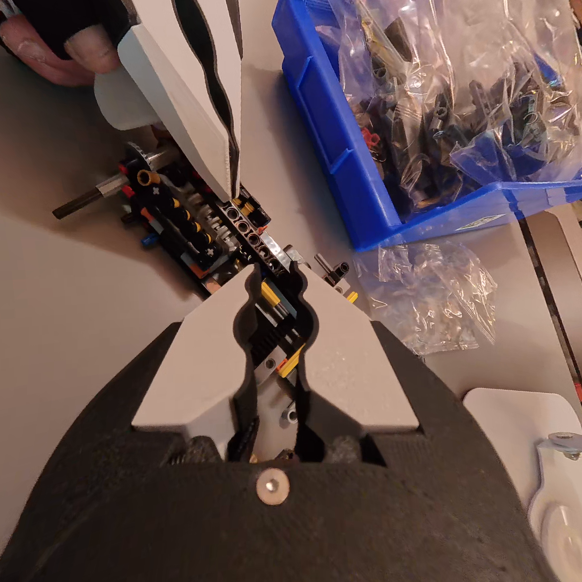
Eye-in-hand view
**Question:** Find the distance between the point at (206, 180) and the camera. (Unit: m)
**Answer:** 0.127 m

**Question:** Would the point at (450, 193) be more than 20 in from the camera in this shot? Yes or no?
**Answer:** No

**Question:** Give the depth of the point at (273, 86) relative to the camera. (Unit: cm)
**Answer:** 24.9 cm

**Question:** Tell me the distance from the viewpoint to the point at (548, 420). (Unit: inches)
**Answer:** 10.5 in

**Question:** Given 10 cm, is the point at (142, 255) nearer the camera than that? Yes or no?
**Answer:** No

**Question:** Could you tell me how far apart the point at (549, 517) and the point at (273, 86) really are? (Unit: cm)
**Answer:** 40.9 cm

